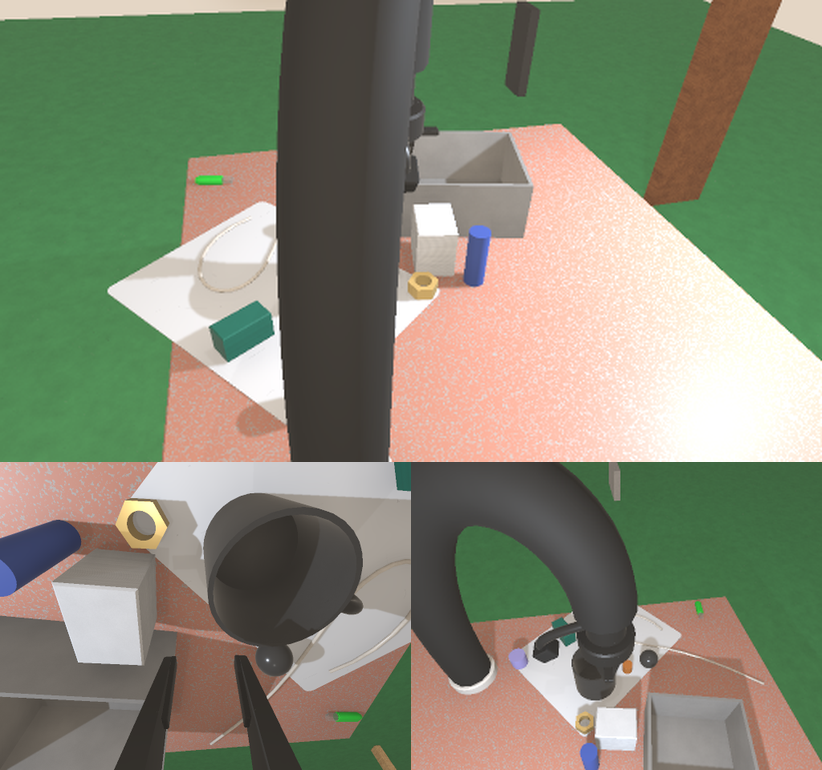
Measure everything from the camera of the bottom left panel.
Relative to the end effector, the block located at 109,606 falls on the left.
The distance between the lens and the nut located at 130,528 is 16 centimeters.
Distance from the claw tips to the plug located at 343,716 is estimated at 34 centimeters.
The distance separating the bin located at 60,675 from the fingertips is 13 centimeters.
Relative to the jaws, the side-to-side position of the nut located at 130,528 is 6 centimeters left.
